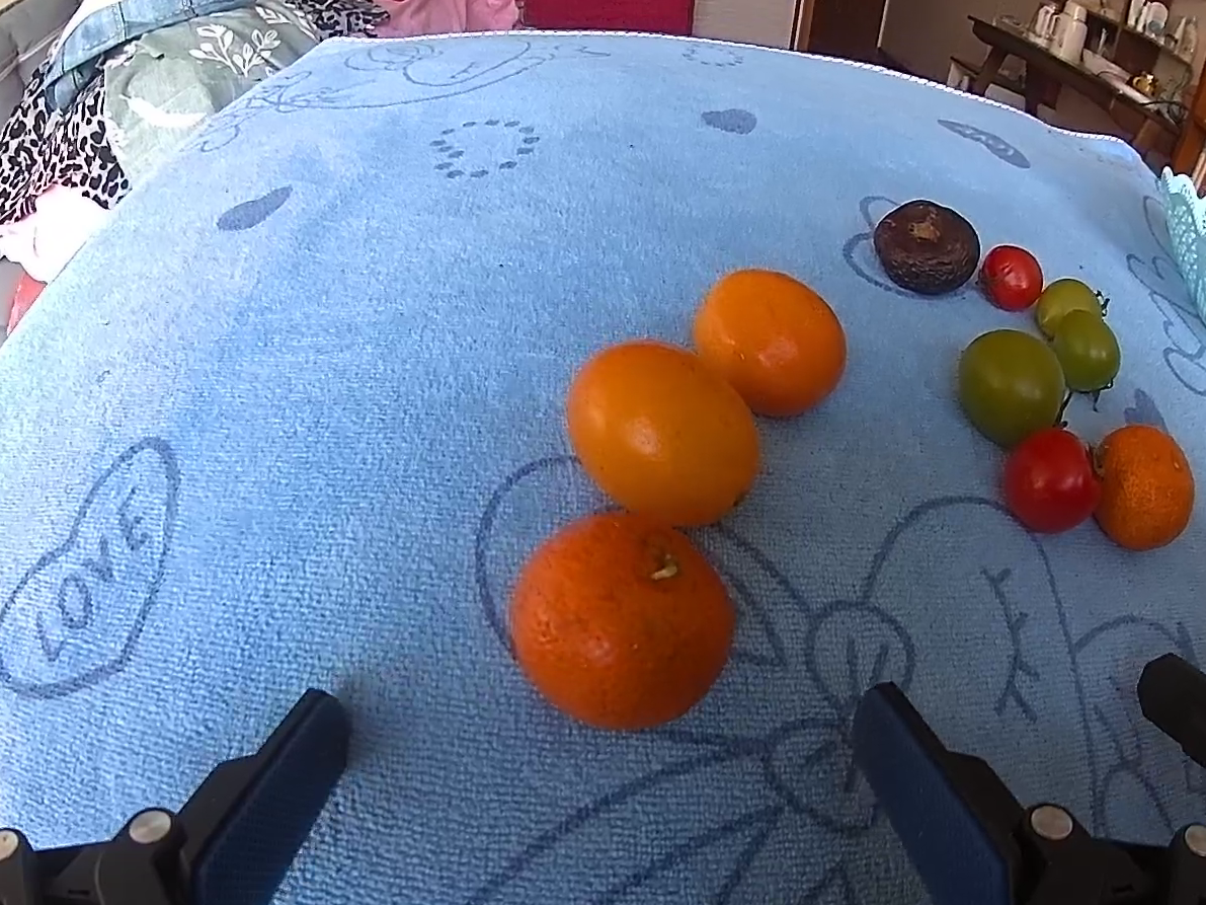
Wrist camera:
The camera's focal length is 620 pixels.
**Question:** Which side of the red tomato at (1053,491), right or left from the camera's view, can a gripper come in from sideways with no risk of bumping the orange at (620,614)?
**Answer:** right

**Question:** Making a two-panel strip of the red tomato at (1053,491) and the orange at (620,614) arranged as they are in the photo, which panel goes on the right, the orange at (620,614) or the red tomato at (1053,491)?
**Answer:** the red tomato

**Question:** Trimming one side off the image so that the blue cloth at (265,450) stays in, which side goes, the left or right?
**Answer:** right

